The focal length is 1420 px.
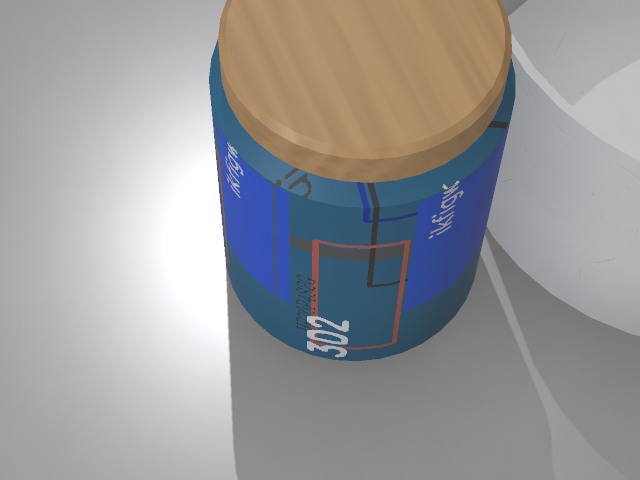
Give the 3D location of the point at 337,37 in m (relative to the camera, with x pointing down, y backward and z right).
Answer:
(-0.053, -0.372, 0.005)

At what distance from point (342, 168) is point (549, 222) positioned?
4.10 inches

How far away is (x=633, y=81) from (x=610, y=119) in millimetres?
19

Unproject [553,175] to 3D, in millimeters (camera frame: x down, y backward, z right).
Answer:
(-19, -419, 69)

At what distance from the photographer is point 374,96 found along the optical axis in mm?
363

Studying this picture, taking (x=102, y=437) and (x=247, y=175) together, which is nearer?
(x=247, y=175)

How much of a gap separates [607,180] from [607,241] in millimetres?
30

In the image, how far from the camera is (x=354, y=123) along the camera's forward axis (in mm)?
358

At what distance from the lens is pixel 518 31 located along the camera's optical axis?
20.50 inches

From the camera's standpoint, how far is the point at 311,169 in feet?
1.20

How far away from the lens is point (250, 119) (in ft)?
1.20

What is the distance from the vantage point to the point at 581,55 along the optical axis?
1.692 feet

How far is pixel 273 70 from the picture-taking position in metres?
0.37

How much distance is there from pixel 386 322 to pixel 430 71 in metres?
0.09

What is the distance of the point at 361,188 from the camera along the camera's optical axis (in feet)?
1.21

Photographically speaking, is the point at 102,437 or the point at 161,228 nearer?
the point at 102,437

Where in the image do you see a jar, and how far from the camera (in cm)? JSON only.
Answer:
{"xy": [358, 163], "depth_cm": 35.7}

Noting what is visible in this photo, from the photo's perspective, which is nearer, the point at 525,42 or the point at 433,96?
the point at 433,96
